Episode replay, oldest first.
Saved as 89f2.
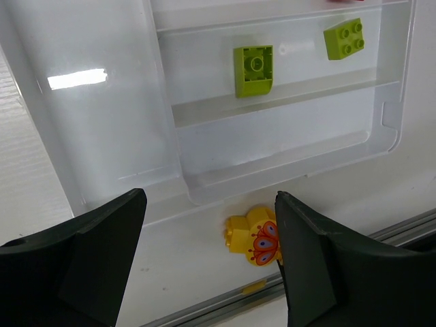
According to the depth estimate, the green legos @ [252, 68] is 252 millimetres from the camera.
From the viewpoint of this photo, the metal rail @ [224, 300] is 376 millimetres away.
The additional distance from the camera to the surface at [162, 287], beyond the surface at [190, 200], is 66 millimetres.
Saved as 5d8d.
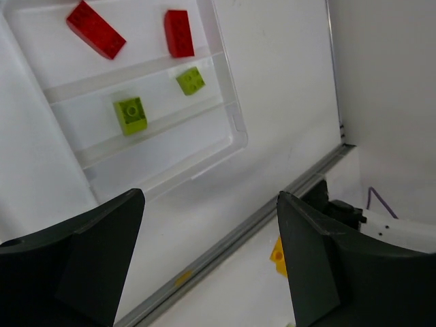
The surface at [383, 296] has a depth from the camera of 56 millimetres.
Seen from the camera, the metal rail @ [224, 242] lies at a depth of 534 millimetres.
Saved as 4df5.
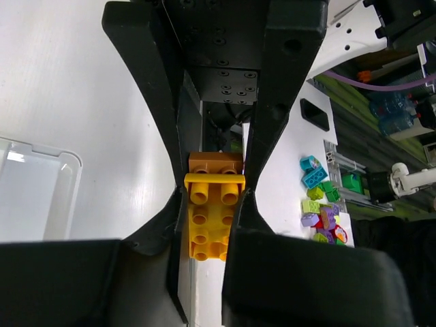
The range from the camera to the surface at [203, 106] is 577 millimetres.
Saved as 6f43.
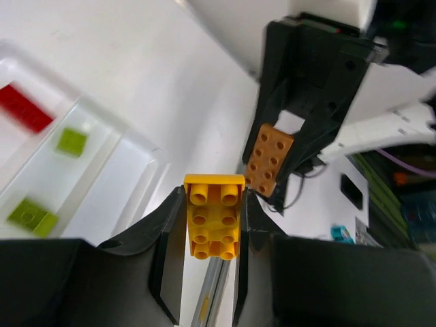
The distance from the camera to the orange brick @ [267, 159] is 239 millimetres.
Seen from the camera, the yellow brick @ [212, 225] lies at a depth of 93 millimetres.
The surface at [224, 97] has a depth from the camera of 639 millimetres.
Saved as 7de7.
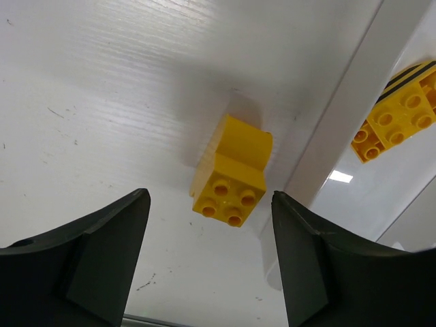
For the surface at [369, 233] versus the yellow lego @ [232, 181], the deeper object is the surface at [369, 233].
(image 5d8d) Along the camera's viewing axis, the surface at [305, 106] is 636 millimetres out.
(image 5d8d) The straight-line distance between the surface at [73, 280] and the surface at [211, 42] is 430 millimetres.
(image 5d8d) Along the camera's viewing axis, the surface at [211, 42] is 437 millimetres out.
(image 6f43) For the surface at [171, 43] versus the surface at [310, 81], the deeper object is the surface at [171, 43].
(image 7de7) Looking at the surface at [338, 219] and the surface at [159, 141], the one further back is the surface at [338, 219].
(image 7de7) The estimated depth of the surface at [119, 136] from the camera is 193 millimetres.
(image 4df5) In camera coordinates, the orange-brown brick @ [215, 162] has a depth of 158 millimetres.
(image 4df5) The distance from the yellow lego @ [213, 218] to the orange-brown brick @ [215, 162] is 62 millimetres.
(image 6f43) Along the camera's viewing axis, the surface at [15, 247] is 34 millimetres out.
